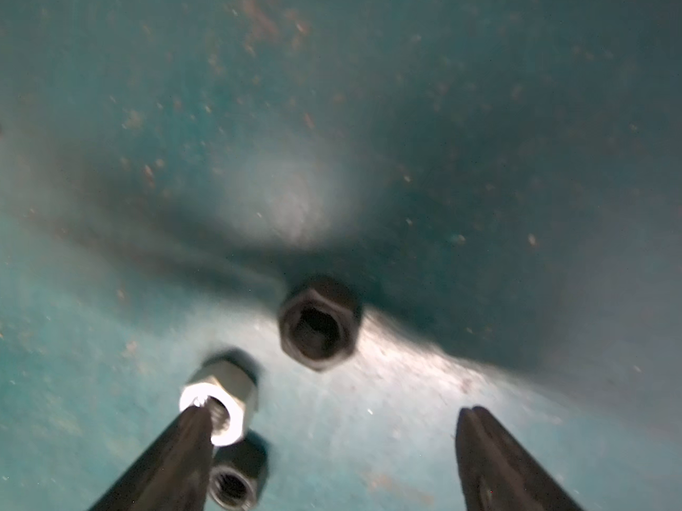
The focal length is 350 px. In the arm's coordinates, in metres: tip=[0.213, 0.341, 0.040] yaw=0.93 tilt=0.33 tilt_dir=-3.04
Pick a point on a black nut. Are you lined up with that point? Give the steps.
Black nut: pixel (321, 312)
Going straight down, the gripper lands at: (347, 367)
Offset right in the image ≈ -0.007 m
Offset up in the image ≈ 0.021 m
Image right, in the arm's axes = (cos(yaw), sin(yaw)) = (cos(0.93), sin(0.93)) = (0.598, 0.802)
Image up, in the arm's axes = (-sin(yaw), cos(yaw)) = (-0.802, 0.598)
Move = offset right × image right + offset up × image up = -0.007 × (0.598, 0.802) + 0.021 × (-0.802, 0.598) = (-0.021, 0.007) m
New position = tip + move = (0.213, 0.341) + (-0.021, 0.007) = (0.192, 0.348) m
Distance to move = √((-0.021)² + 0.007²) = 0.022 m
Lined up (within 0.02 m)? 0.022 ≥ 0.02, so no
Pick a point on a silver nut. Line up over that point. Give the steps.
Silver nut: pixel (223, 389)
Going straight down, the gripper lands at: (347, 367)
Offset right in the image ≈ -0.041 m
Offset up in the image ≈ -0.008 m
Image right, in the arm's axes = (cos(yaw), sin(yaw)) = (cos(0.93), sin(0.93)) = (0.598, 0.802)
Image up, in the arm's axes = (-sin(yaw), cos(yaw)) = (-0.802, 0.598)
Move = offset right × image right + offset up × image up = -0.041 × (0.598, 0.802) + (-0.008) × (-0.802, 0.598) = (-0.018, -0.038) m
New position = tip + move = (0.213, 0.341) + (-0.018, -0.038) = (0.195, 0.303) m
Distance to move = √((-0.018)² + (-0.038)²) = 0.042 m
Already lined up (within 0.02 m)? 0.042 ≥ 0.02, so no
